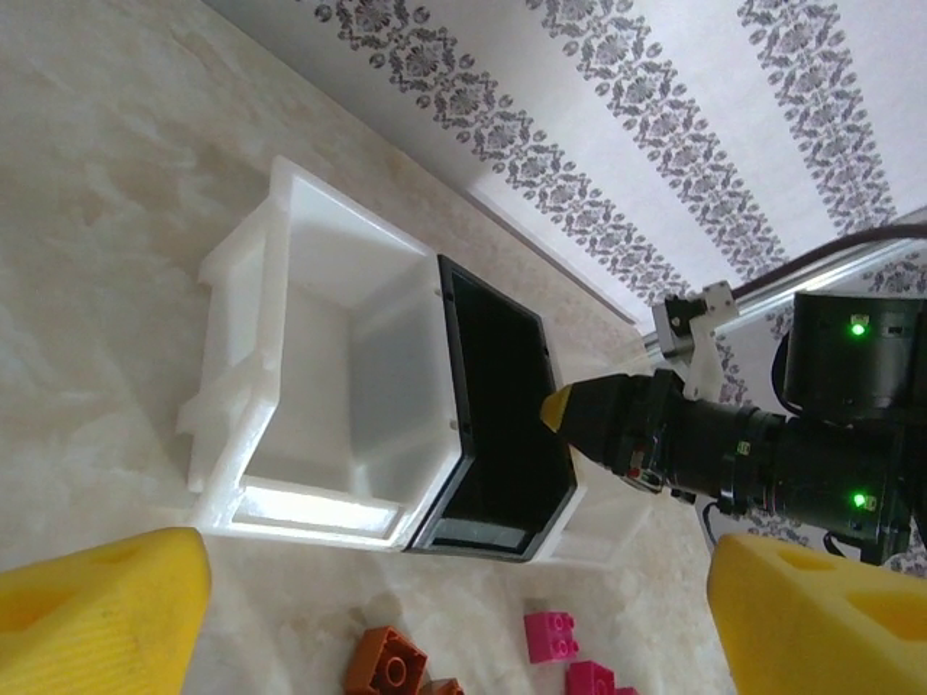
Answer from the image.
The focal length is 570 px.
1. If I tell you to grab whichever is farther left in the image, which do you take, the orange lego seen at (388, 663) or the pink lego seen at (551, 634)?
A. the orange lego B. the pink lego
A. the orange lego
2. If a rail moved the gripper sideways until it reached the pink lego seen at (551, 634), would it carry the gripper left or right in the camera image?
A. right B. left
A. right
